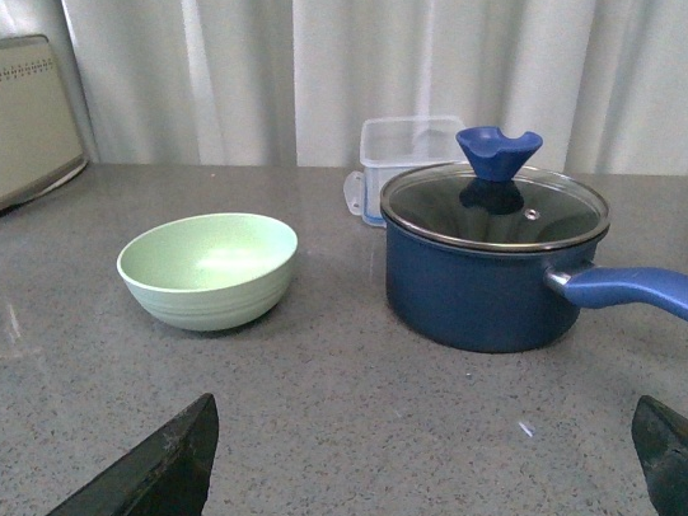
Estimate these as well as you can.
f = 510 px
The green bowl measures 0.122 meters across.
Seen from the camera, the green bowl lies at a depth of 0.438 meters.
